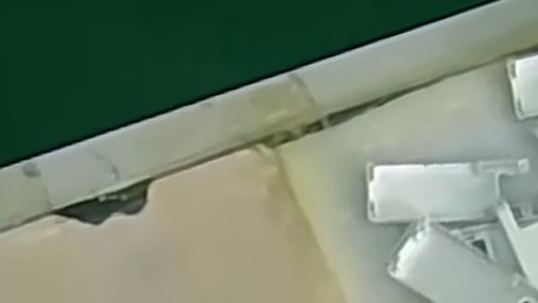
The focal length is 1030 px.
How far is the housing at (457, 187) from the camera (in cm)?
67.5
